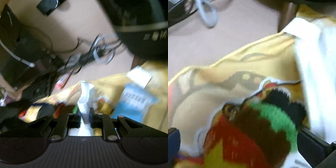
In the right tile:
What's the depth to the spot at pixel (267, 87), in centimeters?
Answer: Approximately 27.3 centimeters.
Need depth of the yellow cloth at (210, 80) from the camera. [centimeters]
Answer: 27.9 centimeters from the camera.
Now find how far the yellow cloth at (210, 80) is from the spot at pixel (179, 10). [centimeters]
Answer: ~16.4 centimeters
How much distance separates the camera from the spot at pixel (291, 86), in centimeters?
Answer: Its depth is about 27.8 centimeters.
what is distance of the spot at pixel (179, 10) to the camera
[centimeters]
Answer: Its depth is about 34.9 centimeters.
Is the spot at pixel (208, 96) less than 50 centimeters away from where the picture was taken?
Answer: yes
